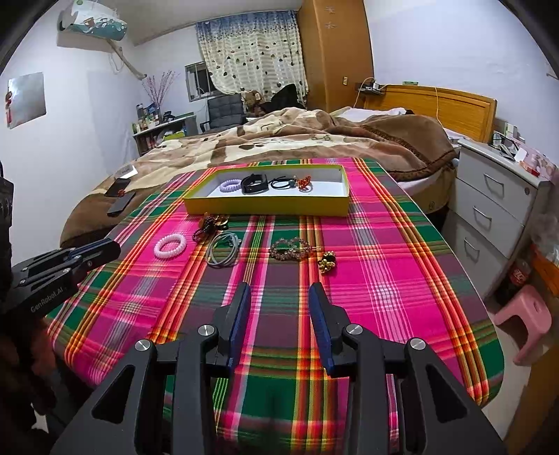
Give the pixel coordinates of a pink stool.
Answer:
(524,319)

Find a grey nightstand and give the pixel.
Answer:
(496, 210)

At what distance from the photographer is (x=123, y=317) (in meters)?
0.187

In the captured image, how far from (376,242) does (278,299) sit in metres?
0.148

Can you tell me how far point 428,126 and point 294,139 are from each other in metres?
0.687

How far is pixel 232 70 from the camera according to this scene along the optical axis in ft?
6.831

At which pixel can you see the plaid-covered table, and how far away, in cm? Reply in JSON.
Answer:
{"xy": [402, 266], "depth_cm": 21.7}

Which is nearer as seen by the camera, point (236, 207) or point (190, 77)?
point (236, 207)

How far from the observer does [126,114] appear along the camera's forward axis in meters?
1.774

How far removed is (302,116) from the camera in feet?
4.416

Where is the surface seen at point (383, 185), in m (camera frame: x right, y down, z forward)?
(0.214, -0.100, 0.392)

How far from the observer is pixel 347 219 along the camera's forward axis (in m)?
0.306

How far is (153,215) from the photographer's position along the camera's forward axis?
394 millimetres

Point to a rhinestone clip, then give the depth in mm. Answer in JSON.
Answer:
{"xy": [290, 249], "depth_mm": 254}

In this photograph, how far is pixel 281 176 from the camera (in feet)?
1.457

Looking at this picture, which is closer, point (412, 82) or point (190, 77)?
point (412, 82)

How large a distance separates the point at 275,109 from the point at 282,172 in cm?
224.9

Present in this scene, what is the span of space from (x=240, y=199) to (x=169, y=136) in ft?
7.685

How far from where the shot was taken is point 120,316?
0.619 feet

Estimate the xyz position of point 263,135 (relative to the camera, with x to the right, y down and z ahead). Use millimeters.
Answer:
(-87, -591, 1192)

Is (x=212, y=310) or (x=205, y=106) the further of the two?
(x=205, y=106)
